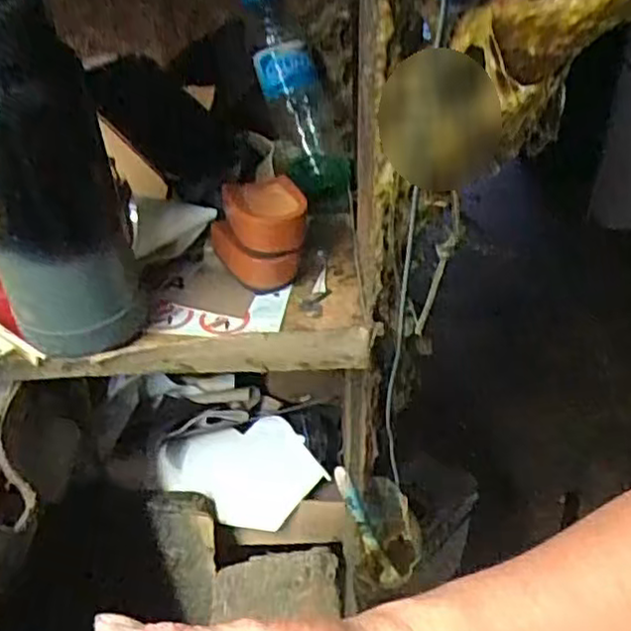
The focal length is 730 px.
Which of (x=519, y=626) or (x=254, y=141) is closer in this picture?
(x=519, y=626)

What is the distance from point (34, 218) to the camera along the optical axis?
45.6 cm

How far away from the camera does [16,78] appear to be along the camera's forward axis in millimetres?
395

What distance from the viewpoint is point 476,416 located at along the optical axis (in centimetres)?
116.6

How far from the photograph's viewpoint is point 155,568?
656 mm

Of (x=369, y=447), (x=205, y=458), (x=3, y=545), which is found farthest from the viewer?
(x=205, y=458)

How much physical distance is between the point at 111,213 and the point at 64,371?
122mm

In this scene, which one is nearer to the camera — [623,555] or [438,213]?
[623,555]

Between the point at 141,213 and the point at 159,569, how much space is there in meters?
0.318

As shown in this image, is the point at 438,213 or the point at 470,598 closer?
the point at 470,598

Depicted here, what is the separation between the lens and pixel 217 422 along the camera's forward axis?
72.5 cm

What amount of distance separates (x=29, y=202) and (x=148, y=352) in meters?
0.129

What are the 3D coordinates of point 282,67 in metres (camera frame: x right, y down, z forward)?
(-0.029, -0.216, 0.650)

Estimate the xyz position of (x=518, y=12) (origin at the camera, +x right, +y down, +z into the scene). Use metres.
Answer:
(0.118, -0.176, 0.426)

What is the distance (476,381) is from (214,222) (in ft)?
2.074

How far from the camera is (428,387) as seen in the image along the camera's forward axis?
3.529ft

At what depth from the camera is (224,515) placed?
2.357 ft

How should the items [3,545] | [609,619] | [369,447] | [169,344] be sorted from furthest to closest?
[369,447] > [169,344] > [3,545] > [609,619]

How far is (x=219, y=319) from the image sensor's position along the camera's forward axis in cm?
55.7

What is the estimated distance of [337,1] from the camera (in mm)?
626

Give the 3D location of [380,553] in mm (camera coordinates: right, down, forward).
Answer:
(61, 225, 676)

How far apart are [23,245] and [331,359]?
218 millimetres

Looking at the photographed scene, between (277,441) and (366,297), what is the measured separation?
25.7 cm
